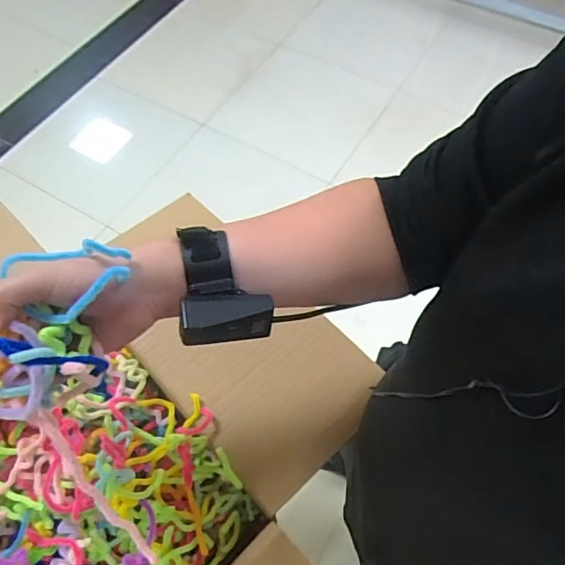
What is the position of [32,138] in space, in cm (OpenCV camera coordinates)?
(-107.0, -61.5, 213.2)

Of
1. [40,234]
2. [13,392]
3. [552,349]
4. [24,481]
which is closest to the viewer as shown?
[552,349]

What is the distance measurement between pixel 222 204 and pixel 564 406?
7.865 feet

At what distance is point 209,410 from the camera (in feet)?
1.829

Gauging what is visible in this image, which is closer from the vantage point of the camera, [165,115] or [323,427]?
[323,427]

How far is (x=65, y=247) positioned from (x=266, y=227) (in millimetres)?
1982

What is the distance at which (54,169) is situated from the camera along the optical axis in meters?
2.231

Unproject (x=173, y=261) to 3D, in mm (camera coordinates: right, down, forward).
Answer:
(-81, -16, 370)

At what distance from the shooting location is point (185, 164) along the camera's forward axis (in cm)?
228.3

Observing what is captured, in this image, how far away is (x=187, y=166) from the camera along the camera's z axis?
7.518 ft

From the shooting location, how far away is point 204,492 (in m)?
0.605

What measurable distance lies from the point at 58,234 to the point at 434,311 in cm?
208.8

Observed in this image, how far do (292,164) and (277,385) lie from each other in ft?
6.635

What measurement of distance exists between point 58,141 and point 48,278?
2127 mm

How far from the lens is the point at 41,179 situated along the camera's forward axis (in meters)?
2.236

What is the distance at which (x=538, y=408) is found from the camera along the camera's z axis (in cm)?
22.1

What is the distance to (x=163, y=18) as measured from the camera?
2.495 meters

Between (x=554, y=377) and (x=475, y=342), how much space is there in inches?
2.49

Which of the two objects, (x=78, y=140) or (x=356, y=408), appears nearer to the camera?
(x=356, y=408)

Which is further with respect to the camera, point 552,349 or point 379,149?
point 379,149

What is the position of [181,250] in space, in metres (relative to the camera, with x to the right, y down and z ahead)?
(-0.075, -0.024, 0.370)

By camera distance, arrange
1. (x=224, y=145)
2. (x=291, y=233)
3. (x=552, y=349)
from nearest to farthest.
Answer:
(x=552, y=349) → (x=291, y=233) → (x=224, y=145)

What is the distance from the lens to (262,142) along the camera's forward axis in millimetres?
2414
